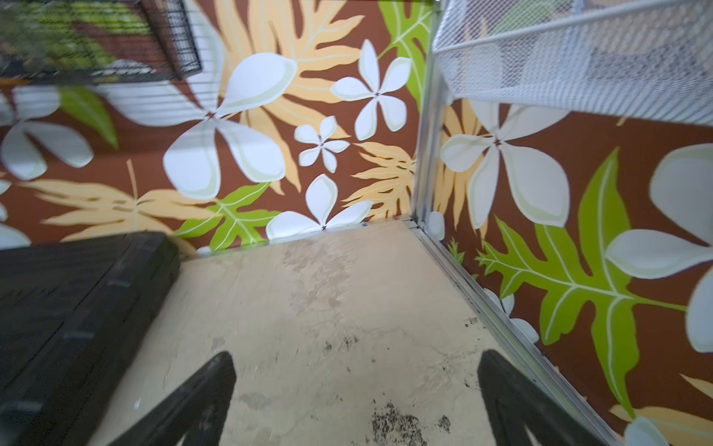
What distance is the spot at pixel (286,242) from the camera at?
Close to 48.9 centimeters.
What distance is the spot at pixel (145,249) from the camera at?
Close to 35.2 centimeters.
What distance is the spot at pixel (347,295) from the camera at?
Close to 37.9 centimeters.
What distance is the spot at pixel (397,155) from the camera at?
Close to 51.8 centimeters.
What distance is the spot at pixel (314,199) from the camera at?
Close to 51.0 centimeters.
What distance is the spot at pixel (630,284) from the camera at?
Close to 23.6 centimeters.
